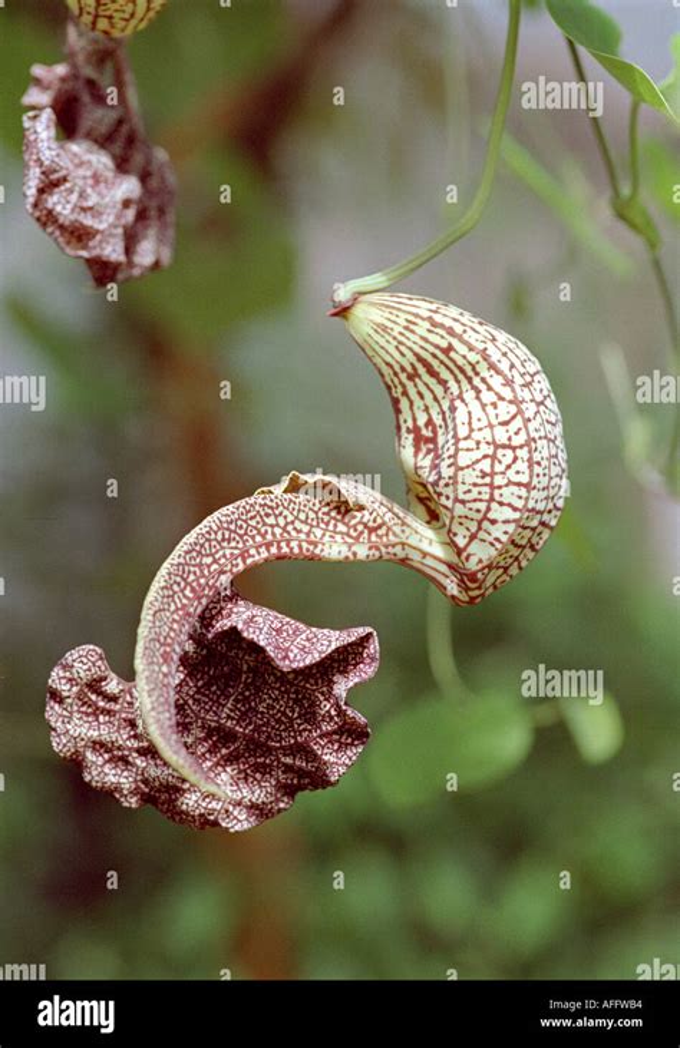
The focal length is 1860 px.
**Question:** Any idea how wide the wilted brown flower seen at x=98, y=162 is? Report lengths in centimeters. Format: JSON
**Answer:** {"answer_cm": 3.1}

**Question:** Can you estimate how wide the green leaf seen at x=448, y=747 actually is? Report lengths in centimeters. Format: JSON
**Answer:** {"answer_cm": 2.9}

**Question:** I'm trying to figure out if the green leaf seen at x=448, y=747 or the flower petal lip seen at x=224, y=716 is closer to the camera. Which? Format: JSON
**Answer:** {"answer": "flower petal lip"}

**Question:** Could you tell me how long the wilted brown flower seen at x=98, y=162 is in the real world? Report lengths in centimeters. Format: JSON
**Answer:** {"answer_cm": 5.8}

